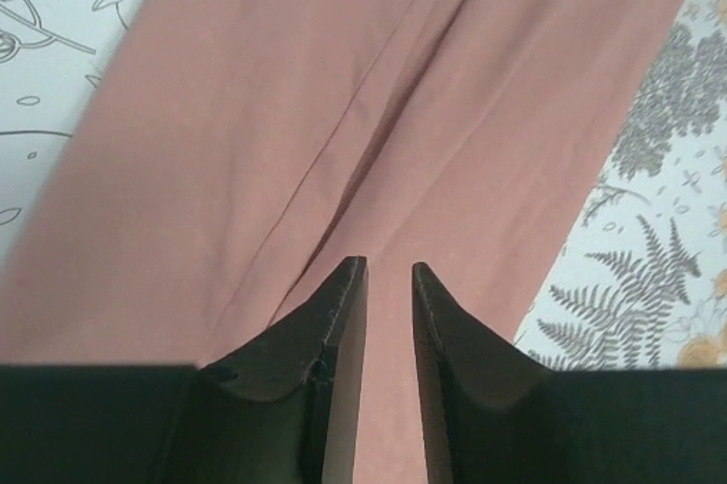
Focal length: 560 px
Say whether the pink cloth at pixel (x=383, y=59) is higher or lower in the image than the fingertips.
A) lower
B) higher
B)
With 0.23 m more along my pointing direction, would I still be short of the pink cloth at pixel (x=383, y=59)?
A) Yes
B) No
B)
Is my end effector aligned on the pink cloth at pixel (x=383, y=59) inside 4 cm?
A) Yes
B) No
A)
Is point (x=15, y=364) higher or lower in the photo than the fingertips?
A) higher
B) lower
B)
